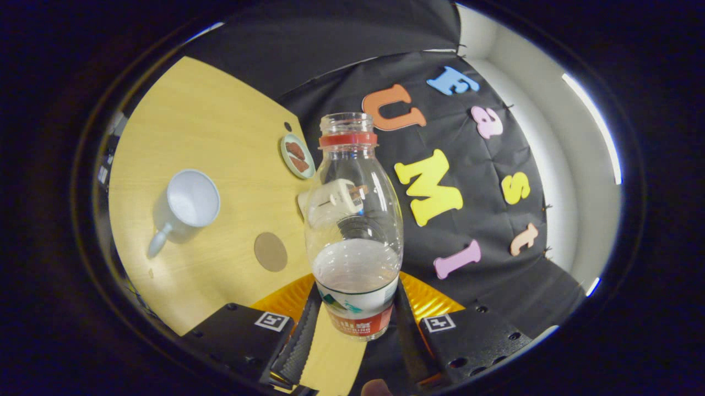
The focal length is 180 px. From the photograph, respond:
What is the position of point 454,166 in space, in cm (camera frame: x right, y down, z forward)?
(48.8, -22.2, 80.2)

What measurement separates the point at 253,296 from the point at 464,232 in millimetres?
909

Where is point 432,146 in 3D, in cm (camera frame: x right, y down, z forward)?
(37.4, -33.5, 80.8)

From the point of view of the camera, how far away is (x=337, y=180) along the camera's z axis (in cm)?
9.1

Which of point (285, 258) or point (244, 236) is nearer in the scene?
point (244, 236)

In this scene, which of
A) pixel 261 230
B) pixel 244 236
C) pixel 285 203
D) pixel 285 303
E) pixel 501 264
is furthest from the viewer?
pixel 501 264

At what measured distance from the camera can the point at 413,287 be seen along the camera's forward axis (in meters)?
0.109

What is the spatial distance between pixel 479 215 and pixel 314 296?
3.133ft

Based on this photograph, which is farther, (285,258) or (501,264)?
(501,264)

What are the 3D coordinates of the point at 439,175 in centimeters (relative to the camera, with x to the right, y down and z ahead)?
(39.3, -16.5, 80.3)

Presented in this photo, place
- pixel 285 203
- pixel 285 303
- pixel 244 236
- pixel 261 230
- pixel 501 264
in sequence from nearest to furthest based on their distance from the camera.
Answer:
1. pixel 285 303
2. pixel 244 236
3. pixel 261 230
4. pixel 285 203
5. pixel 501 264

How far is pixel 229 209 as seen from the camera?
0.962 feet

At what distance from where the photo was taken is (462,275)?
2.562ft

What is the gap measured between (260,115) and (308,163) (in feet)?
1.018

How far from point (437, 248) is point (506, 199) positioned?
0.547 metres

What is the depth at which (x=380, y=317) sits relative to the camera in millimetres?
110

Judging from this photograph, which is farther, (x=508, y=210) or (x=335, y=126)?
(x=508, y=210)

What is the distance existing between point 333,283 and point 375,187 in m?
0.068

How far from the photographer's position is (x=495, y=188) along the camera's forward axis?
30.96 inches

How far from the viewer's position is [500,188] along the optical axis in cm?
78.4

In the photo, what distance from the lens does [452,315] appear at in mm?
64

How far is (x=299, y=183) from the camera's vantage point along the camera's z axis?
604 mm

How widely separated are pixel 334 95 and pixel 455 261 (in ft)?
3.916
